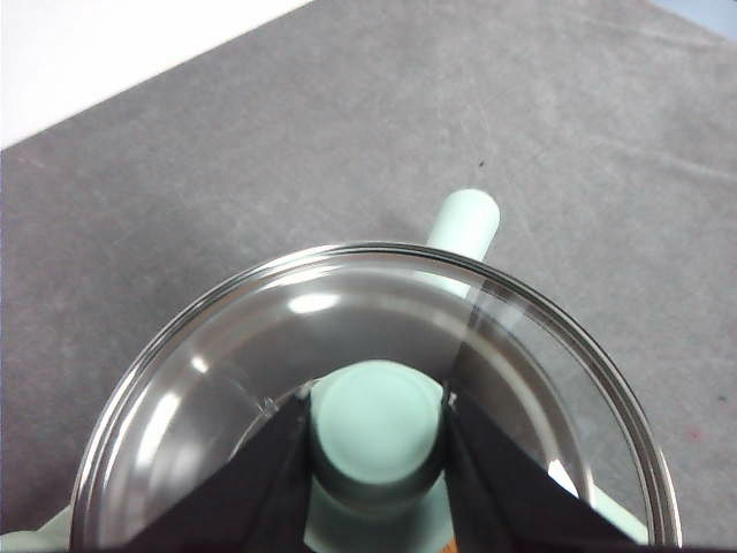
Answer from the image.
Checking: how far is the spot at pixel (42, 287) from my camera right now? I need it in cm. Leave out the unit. 36.6
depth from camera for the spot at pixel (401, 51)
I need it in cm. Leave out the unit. 54.7
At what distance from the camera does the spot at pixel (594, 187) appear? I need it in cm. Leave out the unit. 45.3
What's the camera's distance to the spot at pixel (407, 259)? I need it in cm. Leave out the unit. 17.5
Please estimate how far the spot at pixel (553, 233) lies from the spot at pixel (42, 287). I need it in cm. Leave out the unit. 38.2
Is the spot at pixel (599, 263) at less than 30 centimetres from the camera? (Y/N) N
